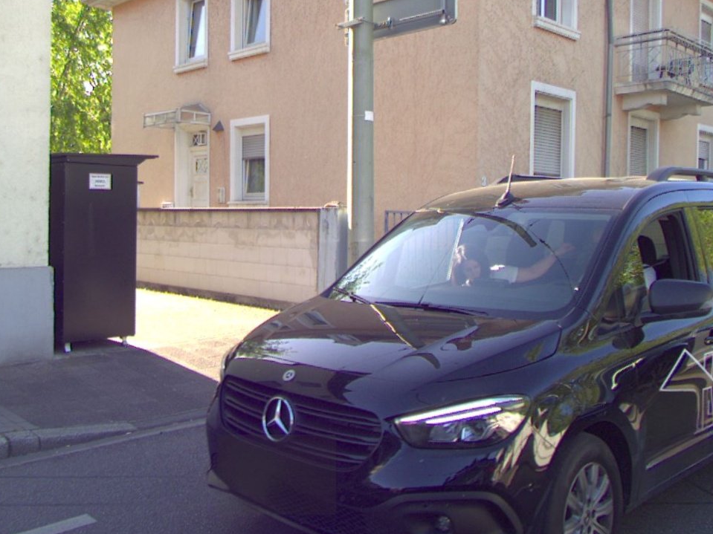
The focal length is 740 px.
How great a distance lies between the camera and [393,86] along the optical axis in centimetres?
1354

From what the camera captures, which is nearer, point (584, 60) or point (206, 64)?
point (584, 60)

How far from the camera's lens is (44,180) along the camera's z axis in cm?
674

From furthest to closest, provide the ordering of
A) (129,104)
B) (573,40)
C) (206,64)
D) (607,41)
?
(129,104)
(206,64)
(607,41)
(573,40)

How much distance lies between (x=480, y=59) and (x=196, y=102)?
7.43m

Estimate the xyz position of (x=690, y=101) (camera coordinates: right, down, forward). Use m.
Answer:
(7.39, -3.63, 17.92)

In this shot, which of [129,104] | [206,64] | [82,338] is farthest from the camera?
[129,104]

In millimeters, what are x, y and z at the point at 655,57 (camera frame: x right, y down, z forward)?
(6773, -4681, 18115)

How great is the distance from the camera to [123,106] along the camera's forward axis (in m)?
19.6

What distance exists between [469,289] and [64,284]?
447 centimetres

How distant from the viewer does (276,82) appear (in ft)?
50.9

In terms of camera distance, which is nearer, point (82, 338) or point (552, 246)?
point (552, 246)

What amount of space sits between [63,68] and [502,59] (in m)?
21.1

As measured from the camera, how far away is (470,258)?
507 cm

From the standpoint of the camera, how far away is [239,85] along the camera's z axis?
53.4ft

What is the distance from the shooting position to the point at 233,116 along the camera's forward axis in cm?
1646

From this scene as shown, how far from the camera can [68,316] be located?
7097mm

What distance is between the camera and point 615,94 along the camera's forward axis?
53.5 ft

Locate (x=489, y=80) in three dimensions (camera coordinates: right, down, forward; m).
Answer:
(2.16, -2.99, 12.62)

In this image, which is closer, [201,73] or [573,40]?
[573,40]

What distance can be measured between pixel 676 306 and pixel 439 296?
1.07 meters

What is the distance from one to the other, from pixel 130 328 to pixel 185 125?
10.4m

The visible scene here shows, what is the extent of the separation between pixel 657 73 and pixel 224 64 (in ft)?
29.6
